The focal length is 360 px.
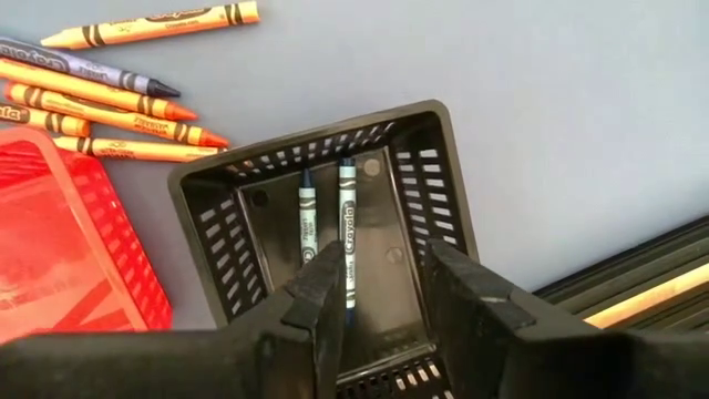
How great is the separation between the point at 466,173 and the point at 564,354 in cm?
16.9

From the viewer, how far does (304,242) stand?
188mm

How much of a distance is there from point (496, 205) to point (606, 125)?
0.09 meters

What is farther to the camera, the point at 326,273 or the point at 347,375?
the point at 347,375

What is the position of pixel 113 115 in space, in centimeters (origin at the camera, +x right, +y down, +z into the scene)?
(-10.9, -3.7, 16.2)

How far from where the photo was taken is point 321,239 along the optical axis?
197 millimetres

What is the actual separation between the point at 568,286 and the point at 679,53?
0.517 ft

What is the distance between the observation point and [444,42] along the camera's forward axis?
0.19 m

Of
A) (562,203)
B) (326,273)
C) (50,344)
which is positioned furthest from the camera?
(562,203)

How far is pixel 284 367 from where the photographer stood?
45 mm

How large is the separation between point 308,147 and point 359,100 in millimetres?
48

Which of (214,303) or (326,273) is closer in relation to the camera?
(326,273)

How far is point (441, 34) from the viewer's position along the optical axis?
18.9cm

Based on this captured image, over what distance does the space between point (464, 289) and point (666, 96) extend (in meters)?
0.24

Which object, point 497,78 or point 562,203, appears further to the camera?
point 562,203

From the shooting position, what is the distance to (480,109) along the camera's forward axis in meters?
0.20

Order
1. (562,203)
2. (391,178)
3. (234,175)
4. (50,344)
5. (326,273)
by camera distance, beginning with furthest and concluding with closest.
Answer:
(562,203) → (391,178) → (234,175) → (326,273) → (50,344)

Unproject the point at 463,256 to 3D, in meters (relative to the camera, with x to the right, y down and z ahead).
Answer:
(0.027, 0.014, 0.089)

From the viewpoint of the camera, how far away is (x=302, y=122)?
0.18m

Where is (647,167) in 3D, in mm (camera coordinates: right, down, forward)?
(190, -20, 231)

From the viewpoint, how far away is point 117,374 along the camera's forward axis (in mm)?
35

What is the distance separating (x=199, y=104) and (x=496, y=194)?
0.557 feet

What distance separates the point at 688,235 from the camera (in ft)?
0.79
